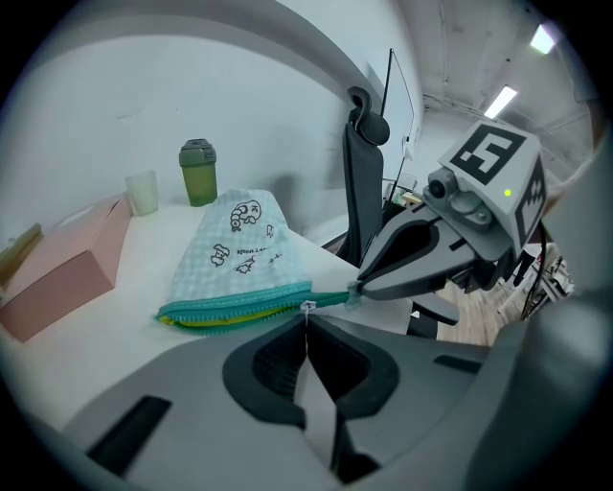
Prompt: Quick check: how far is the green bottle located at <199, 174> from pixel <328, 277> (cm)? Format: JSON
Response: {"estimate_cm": 34.7}

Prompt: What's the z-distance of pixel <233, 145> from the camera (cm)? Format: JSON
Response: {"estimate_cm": 47.5}

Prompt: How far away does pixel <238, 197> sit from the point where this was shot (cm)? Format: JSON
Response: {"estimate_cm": 17.2}

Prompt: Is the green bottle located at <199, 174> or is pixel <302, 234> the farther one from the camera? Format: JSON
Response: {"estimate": "pixel <302, 234>"}

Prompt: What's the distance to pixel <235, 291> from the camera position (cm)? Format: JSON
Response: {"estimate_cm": 12.7}

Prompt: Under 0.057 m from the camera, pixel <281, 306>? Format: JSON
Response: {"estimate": false}

